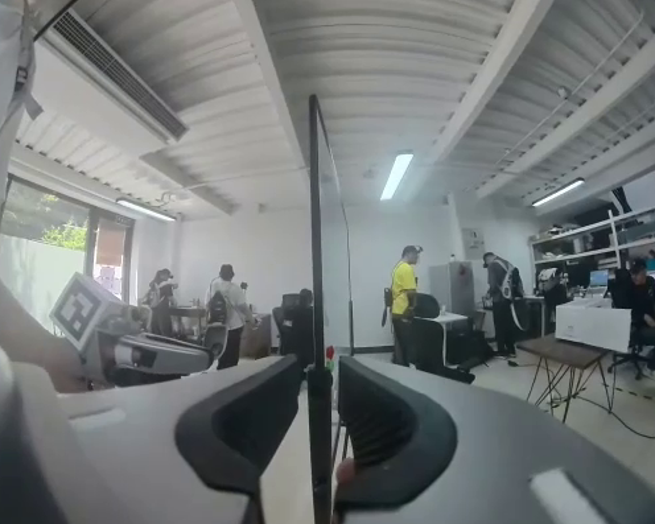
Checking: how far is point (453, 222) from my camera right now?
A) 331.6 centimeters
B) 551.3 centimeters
A)
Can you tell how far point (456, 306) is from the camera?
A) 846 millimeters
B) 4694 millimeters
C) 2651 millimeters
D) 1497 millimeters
C)
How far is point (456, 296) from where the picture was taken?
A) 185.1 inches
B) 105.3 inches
B)
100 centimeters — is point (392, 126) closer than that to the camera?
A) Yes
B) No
B)
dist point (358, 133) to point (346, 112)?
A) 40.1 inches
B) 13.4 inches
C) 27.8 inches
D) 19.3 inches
B)
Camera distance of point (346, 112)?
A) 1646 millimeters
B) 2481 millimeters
A)
